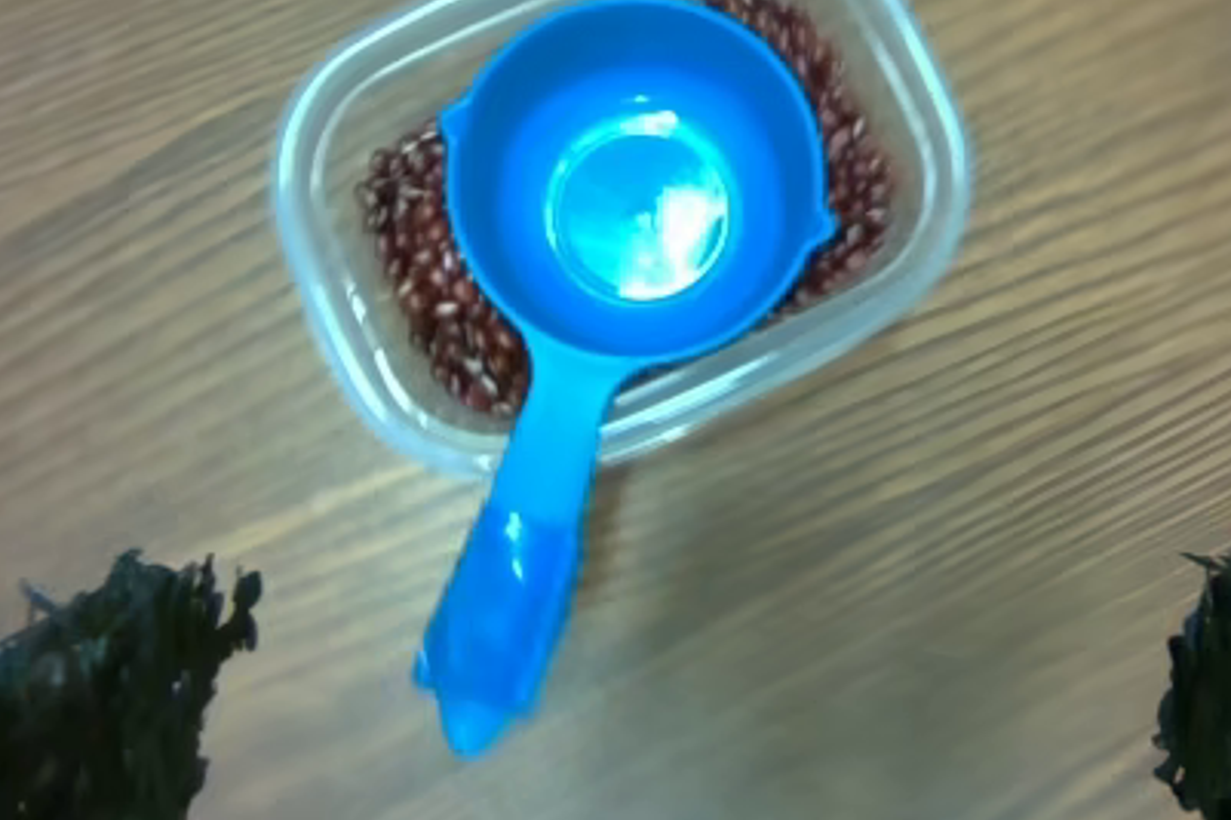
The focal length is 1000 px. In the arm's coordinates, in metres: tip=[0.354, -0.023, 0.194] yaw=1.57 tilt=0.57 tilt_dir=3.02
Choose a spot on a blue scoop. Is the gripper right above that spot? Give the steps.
Blue scoop: pixel (633, 133)
Spot straight below the gripper: (659, 479)
Gap right in the image ≈ -0.009 m
Gap up in the image ≈ 0.095 m
Image right, in the arm's axes = (cos(yaw), sin(yaw)) = (cos(1.57), sin(1.57)) = (0.001, 1.000)
Image up, in the arm's axes = (-sin(yaw), cos(yaw)) = (-1.000, 0.001)
Move = gap right × image right + gap up × image up = -0.009 × (0.001, 1.000) + 0.095 × (-1.000, 0.001) = (-0.095, -0.009) m
New position = tip + move = (0.354, -0.023) + (-0.095, -0.009) = (0.259, -0.032) m
Length of the move = √((-0.095)² + (-0.009)²) = 0.095 m
Lined up (within 0.02 m)? 0.095 ≥ 0.02, so no
